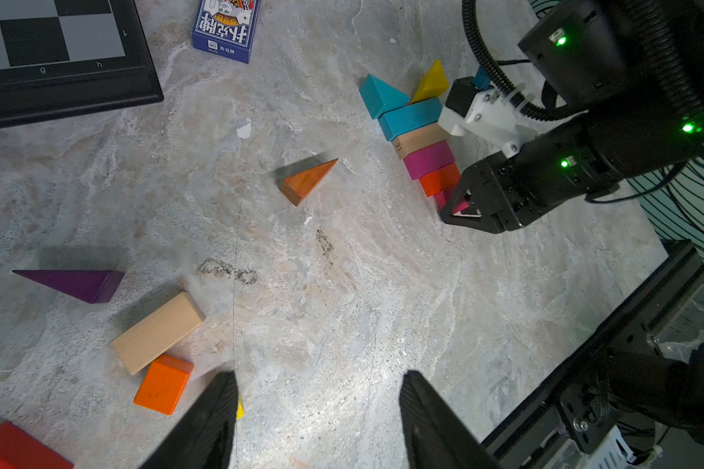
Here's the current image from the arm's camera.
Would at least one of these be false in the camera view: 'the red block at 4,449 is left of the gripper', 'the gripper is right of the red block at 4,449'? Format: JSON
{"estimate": "no"}
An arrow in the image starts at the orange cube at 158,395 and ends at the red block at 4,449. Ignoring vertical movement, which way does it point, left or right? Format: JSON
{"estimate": "left"}
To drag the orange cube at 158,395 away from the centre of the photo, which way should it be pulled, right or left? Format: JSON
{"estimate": "left"}
